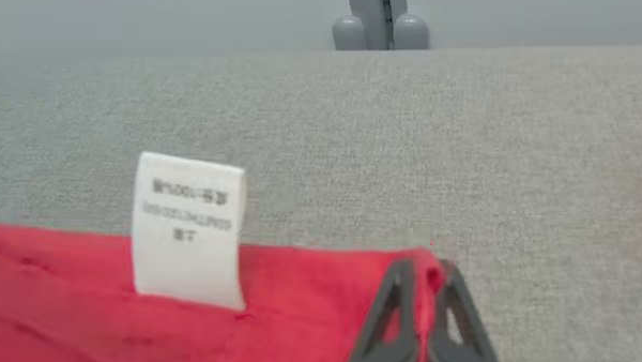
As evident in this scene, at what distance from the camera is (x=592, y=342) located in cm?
15.3

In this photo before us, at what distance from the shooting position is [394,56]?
33.1 cm

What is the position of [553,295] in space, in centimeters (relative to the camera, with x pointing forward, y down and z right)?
(16.9, 3.9, 8.1)

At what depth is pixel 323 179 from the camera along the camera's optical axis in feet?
0.784

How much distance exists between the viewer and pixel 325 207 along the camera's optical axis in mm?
224

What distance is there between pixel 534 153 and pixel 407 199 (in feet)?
0.207

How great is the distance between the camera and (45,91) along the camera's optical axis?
363mm

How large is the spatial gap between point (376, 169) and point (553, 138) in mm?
84

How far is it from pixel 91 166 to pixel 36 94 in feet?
0.368

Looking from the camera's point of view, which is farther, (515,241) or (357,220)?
(357,220)

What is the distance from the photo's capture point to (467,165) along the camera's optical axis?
0.749 feet

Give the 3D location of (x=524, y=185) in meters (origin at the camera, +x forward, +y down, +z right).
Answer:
(0.212, 0.001, 0.086)

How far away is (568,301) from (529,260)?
2.2cm

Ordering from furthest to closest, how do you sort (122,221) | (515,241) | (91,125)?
(91,125) → (122,221) → (515,241)

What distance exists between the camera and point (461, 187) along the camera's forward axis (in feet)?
0.715

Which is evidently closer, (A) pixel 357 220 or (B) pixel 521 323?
(B) pixel 521 323

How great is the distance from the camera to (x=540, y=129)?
0.783ft

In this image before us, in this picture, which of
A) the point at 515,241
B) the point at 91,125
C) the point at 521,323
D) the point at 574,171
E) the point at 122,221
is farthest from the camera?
the point at 91,125

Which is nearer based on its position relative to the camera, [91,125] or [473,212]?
[473,212]

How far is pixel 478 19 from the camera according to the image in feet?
1.892

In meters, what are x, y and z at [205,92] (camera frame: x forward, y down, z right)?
(0.323, -0.049, -0.062)

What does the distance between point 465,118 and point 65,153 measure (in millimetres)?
201

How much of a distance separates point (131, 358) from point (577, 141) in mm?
197
